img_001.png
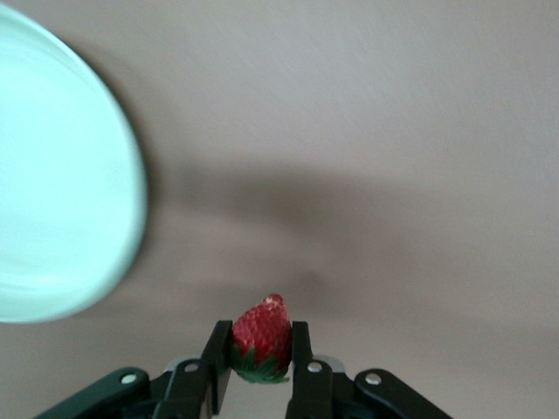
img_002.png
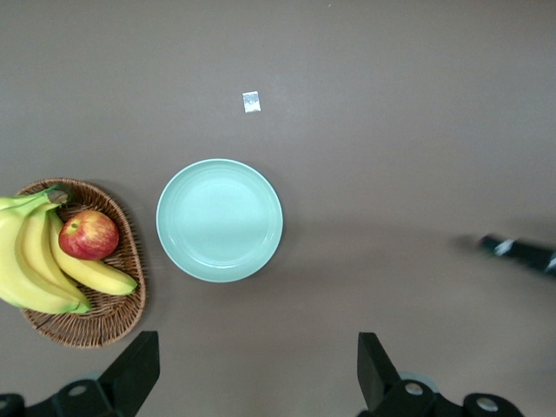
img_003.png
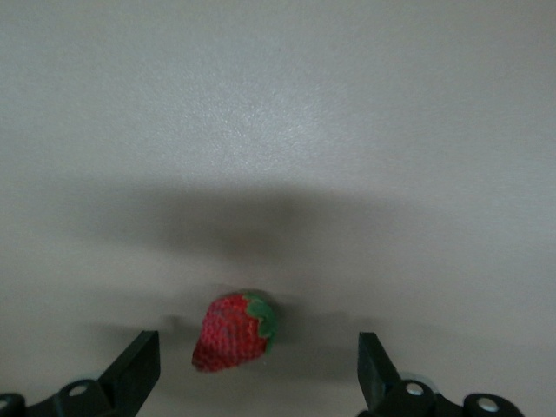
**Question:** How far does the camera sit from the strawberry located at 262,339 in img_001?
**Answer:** About 138 millimeters from the camera.

